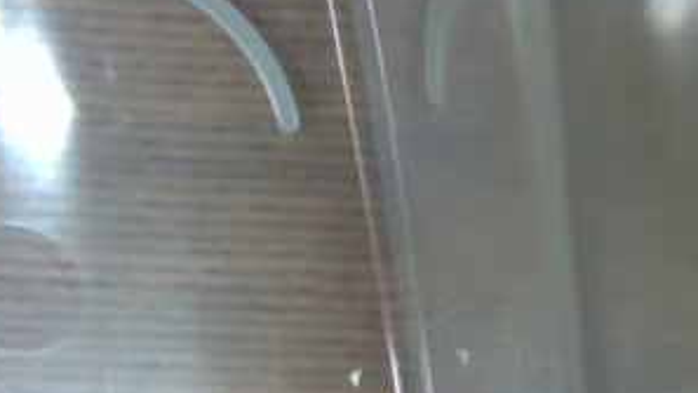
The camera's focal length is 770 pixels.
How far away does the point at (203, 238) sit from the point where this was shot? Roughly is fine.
12 centimeters or so.
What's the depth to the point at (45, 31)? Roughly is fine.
Estimated at 11 centimeters.
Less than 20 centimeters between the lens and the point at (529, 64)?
yes
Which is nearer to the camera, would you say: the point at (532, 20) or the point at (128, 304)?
The point at (532, 20) is closest.
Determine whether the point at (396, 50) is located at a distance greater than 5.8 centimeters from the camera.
yes
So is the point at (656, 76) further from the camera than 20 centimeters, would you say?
no
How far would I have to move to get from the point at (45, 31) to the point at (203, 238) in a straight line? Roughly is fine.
That's roughly 4 centimeters.
